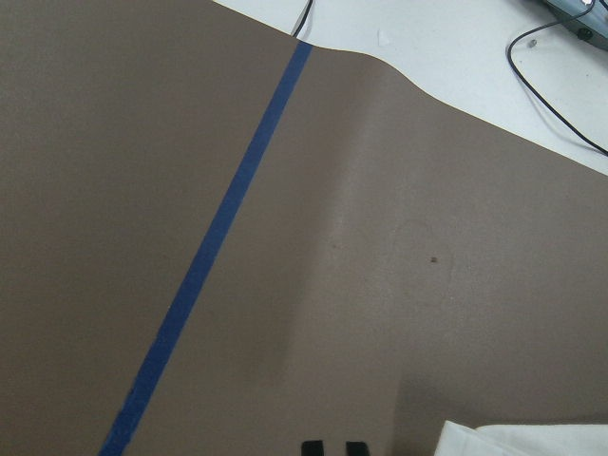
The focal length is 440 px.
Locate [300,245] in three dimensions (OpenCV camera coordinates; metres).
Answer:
(-0.002, 0.008, 0.244)

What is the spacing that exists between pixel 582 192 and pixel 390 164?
14.2 centimetres

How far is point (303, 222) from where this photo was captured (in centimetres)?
25.0

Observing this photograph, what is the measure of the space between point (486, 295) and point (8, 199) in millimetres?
263

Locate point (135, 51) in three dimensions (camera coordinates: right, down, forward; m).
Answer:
(-0.103, -0.109, 0.268)

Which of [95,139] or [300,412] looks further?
[95,139]

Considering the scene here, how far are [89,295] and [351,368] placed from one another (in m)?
0.133

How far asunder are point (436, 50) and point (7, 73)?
40.1 cm

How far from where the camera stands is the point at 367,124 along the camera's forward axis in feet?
0.937

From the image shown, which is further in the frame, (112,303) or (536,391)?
(536,391)

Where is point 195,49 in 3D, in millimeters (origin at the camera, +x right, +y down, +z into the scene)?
(-69, -114, 278)

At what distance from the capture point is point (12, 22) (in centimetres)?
25.8

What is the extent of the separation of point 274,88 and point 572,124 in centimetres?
37.2

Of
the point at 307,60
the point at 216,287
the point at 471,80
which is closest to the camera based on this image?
the point at 216,287

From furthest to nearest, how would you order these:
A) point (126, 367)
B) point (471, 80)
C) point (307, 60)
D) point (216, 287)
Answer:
point (471, 80)
point (307, 60)
point (216, 287)
point (126, 367)

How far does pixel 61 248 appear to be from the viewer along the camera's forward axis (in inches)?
8.49

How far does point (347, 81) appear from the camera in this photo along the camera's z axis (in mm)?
296

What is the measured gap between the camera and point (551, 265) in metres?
0.276

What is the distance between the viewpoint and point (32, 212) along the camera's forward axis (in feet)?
0.719

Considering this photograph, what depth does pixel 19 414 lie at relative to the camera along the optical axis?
18.6 cm

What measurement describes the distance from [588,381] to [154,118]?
0.955 ft

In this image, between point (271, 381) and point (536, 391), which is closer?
point (271, 381)

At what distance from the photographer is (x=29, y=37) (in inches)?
10.09
